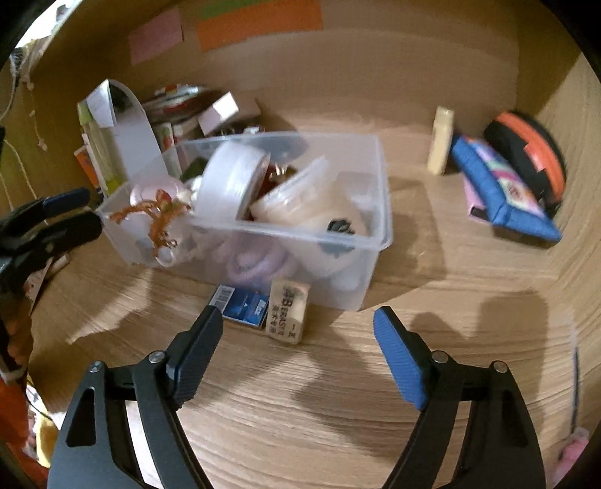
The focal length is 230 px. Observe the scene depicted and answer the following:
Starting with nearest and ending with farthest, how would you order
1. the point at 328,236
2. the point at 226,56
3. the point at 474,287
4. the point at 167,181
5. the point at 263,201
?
the point at 328,236 → the point at 263,201 → the point at 474,287 → the point at 167,181 → the point at 226,56

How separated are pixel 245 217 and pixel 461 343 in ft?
0.58

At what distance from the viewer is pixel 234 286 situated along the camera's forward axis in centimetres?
18.2

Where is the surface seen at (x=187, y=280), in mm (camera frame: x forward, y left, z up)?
(197, 101, -28)

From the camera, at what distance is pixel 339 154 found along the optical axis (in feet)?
0.77

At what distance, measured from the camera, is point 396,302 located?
162mm

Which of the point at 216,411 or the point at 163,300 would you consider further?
the point at 163,300

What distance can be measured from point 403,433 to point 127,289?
0.27 m

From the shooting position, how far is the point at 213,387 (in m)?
0.13

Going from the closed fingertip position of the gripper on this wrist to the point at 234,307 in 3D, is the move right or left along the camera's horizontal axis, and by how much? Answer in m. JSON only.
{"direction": "left", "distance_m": 0.047}

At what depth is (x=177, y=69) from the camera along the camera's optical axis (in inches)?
11.24

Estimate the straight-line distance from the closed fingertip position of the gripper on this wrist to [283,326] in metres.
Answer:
0.02

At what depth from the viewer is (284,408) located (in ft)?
0.39

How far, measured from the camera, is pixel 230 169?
127mm

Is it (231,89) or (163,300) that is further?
(231,89)

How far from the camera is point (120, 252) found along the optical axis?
20.4cm

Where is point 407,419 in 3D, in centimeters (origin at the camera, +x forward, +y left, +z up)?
(10.1, -6.7, -10.3)

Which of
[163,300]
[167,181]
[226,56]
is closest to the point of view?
[163,300]

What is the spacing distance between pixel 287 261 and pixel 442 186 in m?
0.27

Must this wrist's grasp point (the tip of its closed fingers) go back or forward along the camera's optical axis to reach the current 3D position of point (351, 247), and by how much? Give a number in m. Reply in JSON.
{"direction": "back", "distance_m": 0.019}

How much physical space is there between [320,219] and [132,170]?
1.241ft

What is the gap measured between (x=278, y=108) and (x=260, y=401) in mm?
382

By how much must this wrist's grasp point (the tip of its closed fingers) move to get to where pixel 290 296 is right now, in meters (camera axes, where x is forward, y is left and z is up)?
(0.012, 0.005, 0.008)

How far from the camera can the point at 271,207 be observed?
0.435ft

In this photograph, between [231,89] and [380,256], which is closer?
[380,256]

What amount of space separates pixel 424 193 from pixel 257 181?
226 mm

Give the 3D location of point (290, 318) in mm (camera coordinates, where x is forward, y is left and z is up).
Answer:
(141, 4, -42)
